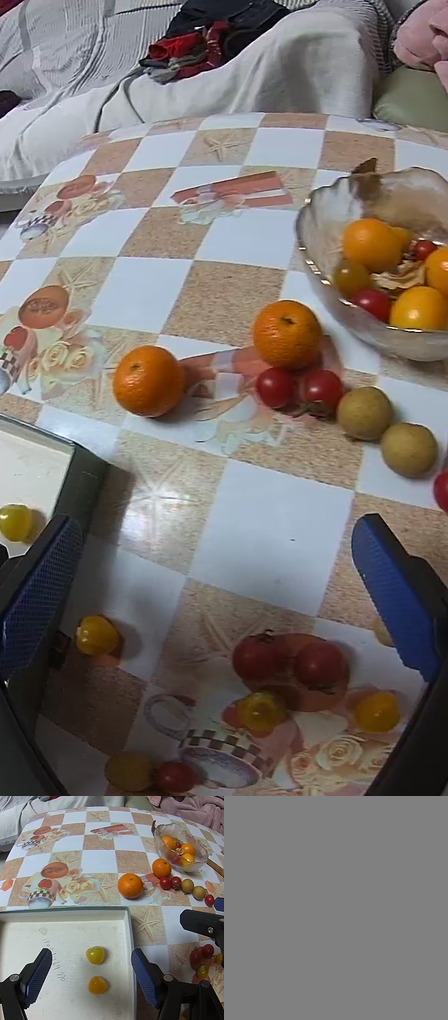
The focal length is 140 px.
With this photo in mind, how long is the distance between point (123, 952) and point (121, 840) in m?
0.237

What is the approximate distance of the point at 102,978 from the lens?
0.159 m

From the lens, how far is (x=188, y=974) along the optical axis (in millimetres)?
169

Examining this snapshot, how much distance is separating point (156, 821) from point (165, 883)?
0.252m

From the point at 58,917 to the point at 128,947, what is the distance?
103mm

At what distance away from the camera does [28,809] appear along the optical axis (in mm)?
578

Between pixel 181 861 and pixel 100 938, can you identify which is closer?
pixel 100 938

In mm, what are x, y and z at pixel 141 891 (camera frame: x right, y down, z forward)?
(44, -24, 202)

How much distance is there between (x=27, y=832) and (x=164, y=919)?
0.406 meters

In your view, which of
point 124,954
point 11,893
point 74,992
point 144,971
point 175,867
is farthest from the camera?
point 175,867

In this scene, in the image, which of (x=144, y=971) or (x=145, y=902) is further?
(x=145, y=902)

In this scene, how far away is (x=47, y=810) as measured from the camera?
0.593 metres

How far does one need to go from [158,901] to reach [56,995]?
208 millimetres

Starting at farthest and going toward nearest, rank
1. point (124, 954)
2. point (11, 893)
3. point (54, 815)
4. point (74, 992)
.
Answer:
1. point (54, 815)
2. point (11, 893)
3. point (124, 954)
4. point (74, 992)

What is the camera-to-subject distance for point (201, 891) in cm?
21.3

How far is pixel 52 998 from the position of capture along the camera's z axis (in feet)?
0.448

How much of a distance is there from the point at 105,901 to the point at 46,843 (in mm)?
209

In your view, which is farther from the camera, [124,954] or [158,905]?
[158,905]

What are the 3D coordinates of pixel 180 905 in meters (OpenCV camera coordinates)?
(0.123, -0.006, 0.221)

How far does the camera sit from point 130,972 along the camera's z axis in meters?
0.165

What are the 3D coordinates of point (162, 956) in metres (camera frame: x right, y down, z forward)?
(0.075, 0.068, 0.180)

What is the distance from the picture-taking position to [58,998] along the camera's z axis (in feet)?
0.452

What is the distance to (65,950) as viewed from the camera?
16.9 cm
